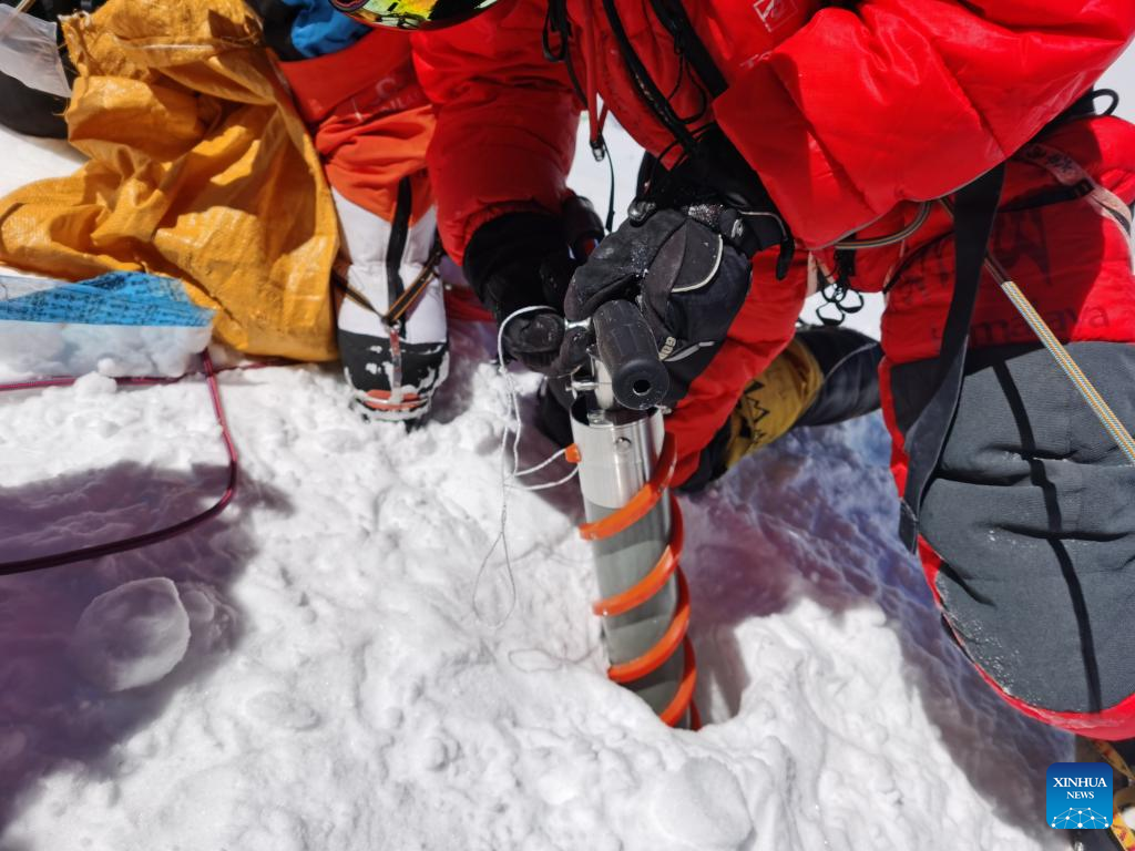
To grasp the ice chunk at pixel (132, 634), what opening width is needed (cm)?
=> 10 centimeters
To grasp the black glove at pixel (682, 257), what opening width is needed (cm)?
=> 12 centimeters
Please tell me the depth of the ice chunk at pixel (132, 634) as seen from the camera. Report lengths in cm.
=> 73 centimeters
